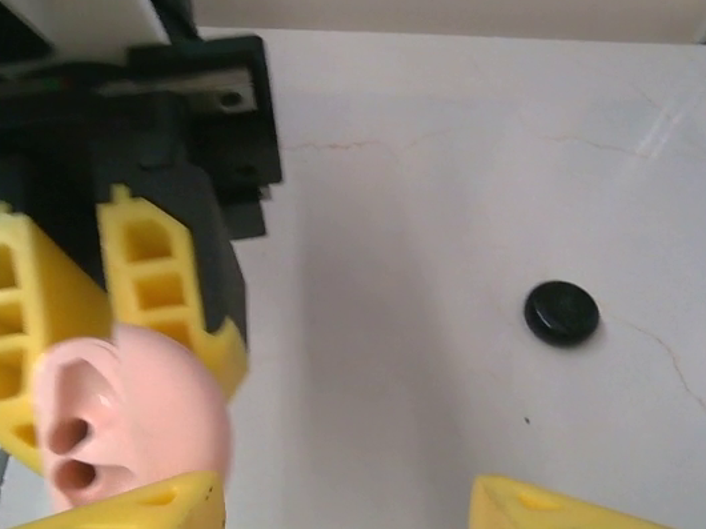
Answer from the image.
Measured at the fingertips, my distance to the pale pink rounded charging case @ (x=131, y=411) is 5 cm.
